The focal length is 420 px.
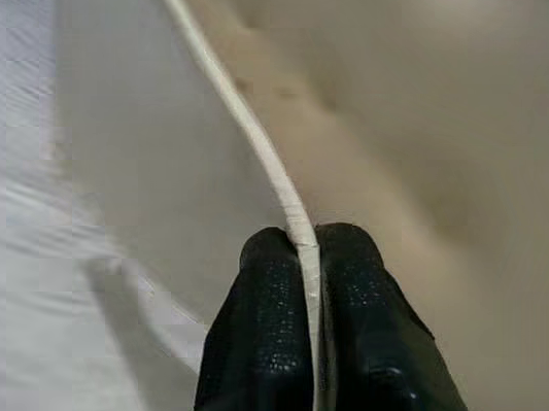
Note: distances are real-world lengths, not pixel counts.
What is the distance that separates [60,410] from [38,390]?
2.2cm

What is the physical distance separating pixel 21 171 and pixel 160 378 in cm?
26.4

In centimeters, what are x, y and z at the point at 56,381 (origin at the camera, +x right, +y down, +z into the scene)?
(-15.6, 12.6, 29.7)

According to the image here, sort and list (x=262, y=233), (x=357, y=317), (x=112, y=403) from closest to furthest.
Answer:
(x=357, y=317) → (x=262, y=233) → (x=112, y=403)

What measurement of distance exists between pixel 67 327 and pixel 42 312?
2.4cm

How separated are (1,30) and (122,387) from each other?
1.830 ft

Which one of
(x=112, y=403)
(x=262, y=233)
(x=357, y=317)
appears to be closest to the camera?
(x=357, y=317)

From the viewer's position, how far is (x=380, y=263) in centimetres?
7.5

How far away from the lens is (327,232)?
83 millimetres

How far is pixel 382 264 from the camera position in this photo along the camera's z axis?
7.6cm

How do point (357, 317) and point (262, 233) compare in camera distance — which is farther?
point (262, 233)

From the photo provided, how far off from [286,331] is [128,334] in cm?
31.3

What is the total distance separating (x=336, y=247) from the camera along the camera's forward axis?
77 millimetres

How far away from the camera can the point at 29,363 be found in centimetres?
30.2

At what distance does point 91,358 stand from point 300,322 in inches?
12.07

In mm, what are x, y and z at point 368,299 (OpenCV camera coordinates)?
(14, 15, 65)

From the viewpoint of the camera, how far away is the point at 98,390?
11.87 inches

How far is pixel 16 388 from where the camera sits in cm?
28.7

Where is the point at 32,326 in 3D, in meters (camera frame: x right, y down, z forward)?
(-0.187, 0.093, 0.321)

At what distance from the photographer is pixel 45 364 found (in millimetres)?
304

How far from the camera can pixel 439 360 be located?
0.06 m
